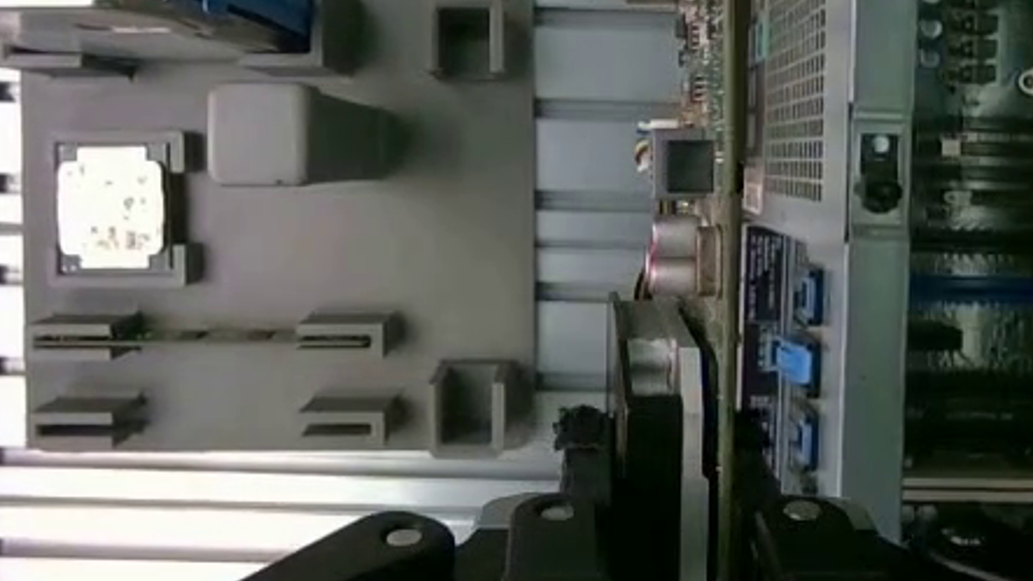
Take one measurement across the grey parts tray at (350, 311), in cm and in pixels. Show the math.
True span: about 21.6 cm
Edges: (26, 208), (532, 208)
Span in pixels = 532 - 26 = 506 px
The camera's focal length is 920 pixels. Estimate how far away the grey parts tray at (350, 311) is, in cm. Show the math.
Depth = focal length * true span / span in pixels = 920 * 21.6 / 506 = 39.3 cm
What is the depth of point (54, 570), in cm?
40.2
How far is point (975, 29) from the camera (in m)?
0.38
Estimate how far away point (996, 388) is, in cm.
38.8
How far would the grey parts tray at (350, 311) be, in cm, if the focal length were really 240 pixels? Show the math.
Depth = focal length * true span / span in pixels = 240 * 21.6 / 506 = 10.2 cm
